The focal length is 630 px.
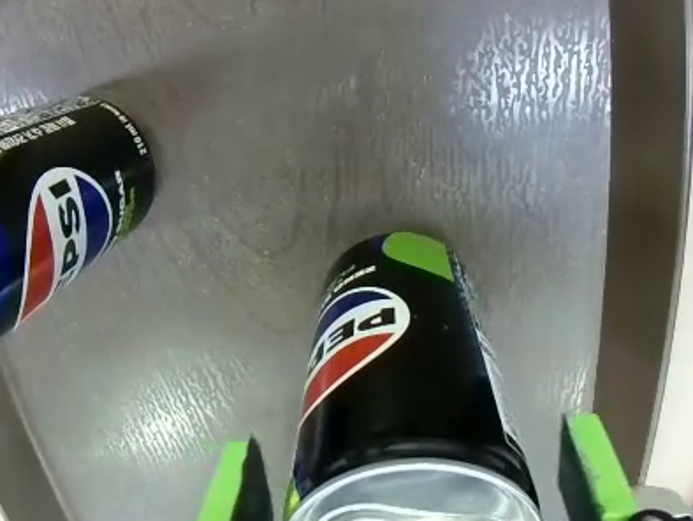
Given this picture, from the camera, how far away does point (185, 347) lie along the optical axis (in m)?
0.24

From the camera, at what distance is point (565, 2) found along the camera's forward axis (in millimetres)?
178

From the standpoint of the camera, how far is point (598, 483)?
102 millimetres

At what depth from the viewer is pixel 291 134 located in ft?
0.66

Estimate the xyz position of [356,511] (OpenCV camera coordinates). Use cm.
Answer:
(0.2, 4.5, 10.9)

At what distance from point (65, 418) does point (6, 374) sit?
34mm

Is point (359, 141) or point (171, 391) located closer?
point (359, 141)

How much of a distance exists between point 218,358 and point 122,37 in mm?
123

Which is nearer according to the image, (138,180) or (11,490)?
(138,180)

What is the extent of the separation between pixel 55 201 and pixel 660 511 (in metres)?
0.14

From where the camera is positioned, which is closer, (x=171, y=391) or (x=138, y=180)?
(x=138, y=180)

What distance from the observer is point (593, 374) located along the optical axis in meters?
0.23

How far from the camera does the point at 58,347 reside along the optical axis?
0.24m

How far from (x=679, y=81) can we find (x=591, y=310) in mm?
91

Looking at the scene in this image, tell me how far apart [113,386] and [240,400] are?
0.06 meters

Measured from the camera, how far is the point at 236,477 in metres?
0.12

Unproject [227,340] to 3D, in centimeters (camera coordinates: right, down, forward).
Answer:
(-4.5, 3.0, 23.5)

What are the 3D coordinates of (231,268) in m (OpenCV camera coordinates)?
(-0.041, 0.003, 0.223)

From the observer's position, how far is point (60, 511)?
0.28m

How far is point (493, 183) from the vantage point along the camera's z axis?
20.4 centimetres

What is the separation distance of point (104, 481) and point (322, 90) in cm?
20.6
